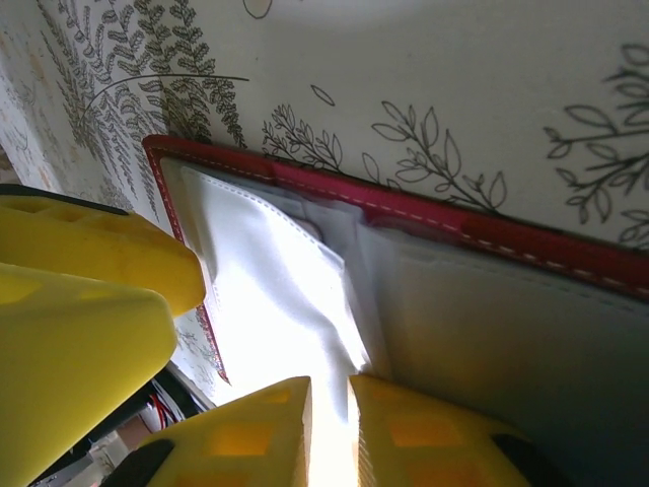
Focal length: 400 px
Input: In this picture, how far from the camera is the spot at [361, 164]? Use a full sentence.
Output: The spot at [361, 164] is at a depth of 69 mm.
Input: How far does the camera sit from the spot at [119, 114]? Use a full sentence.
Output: From the viewpoint of this photo, the spot at [119, 114] is 139 mm away.
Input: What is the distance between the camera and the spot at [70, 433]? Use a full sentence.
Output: Measured from the camera, the spot at [70, 433] is 71 mm away.
